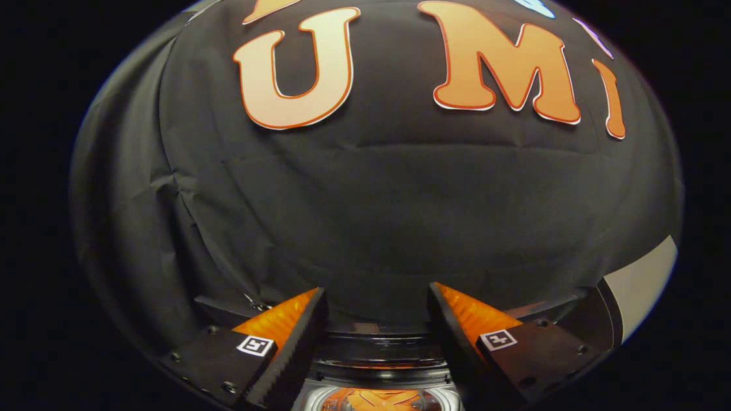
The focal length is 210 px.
Find the distance between the spot at pixel column 499, row 272 and the camera. I need it in centimeters. Leave out the unit.
Answer: 51.0
Find the distance between the spot at pixel column 484, row 181 and the camera. I need it in centimeters. Leave out the unit.
Answer: 39.6
Find the distance between the spot at pixel column 393, row 54 and the camera. I need it in centimeters. Leave out the unit.
Answer: 29.7
Find the distance between the spot at pixel column 534, row 200 and the camera. I need it in centimeters. Leave out the unit.
Answer: 38.6
Find the distance between the spot at pixel column 323, row 254 and the camera. I need it in centimeters. Leave out the unit.
Answer: 59.5
Find the distance between the spot at pixel column 417, row 309 and the camera. I need it in centimeters. Leave out the unit.
Answer: 66.5
